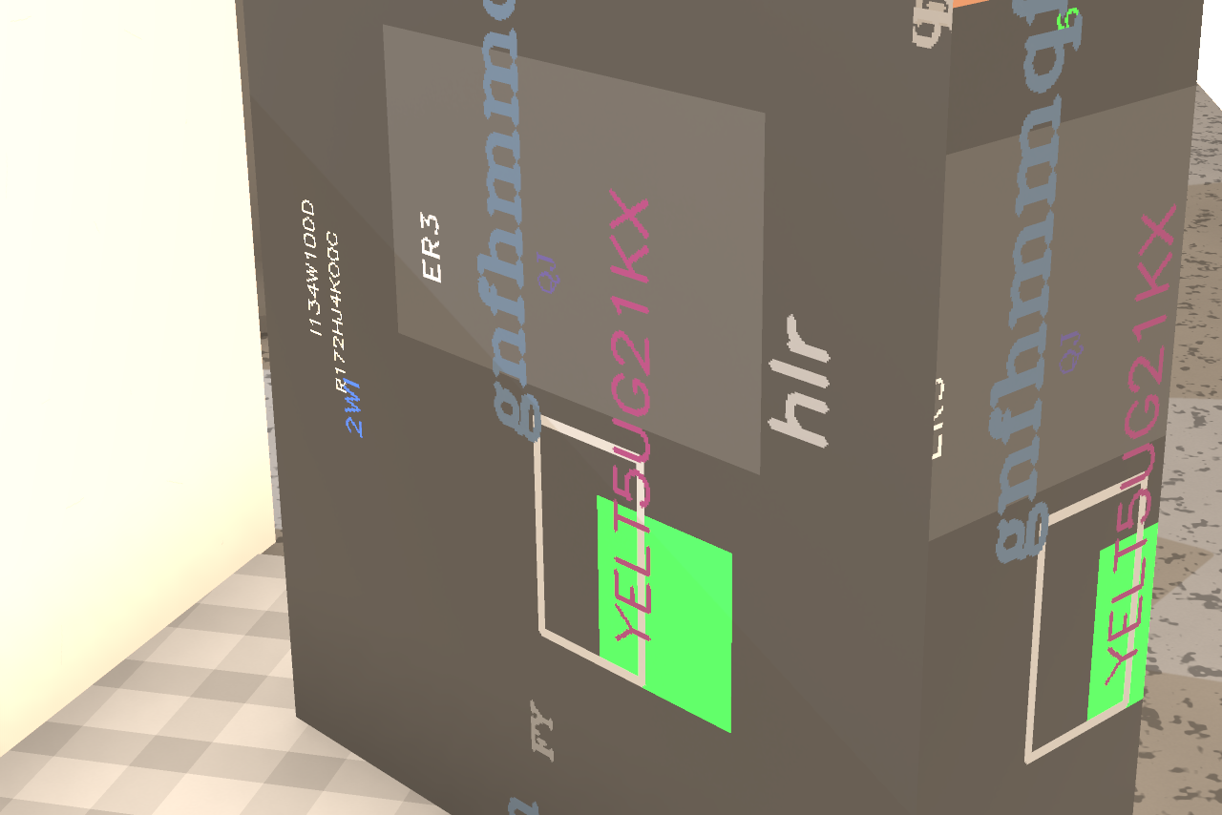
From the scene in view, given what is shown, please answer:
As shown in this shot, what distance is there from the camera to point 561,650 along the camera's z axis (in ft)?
1.303

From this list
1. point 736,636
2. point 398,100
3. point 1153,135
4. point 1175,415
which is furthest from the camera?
point 1175,415

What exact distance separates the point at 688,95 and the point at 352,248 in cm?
10.3

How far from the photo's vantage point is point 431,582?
424 mm

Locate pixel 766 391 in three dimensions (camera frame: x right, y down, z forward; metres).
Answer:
(0.024, -0.002, 0.338)

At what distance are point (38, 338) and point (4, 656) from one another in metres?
0.068

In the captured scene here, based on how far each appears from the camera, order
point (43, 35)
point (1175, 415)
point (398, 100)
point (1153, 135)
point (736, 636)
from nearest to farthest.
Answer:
1. point (1153, 135)
2. point (736, 636)
3. point (398, 100)
4. point (43, 35)
5. point (1175, 415)

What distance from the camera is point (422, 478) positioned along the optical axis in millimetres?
417

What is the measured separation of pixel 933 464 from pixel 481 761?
0.146m

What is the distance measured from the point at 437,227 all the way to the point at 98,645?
0.161m

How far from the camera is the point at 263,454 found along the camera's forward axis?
1.827 feet

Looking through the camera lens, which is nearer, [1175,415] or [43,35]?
[43,35]

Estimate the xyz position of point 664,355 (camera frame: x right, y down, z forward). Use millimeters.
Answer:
(9, -9, 354)

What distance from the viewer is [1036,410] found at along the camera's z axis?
33.0cm

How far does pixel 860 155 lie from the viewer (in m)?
0.311

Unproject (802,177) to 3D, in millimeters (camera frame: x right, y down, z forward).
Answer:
(28, -34, 321)

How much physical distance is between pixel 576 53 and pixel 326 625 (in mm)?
159

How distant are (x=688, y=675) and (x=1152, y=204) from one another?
110mm

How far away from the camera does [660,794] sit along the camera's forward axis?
38.6 centimetres

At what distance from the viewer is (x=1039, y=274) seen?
12.66 inches

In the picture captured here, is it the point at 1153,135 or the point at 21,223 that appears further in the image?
the point at 21,223

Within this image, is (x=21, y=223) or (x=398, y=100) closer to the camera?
(x=398, y=100)

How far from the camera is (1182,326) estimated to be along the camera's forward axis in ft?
2.355
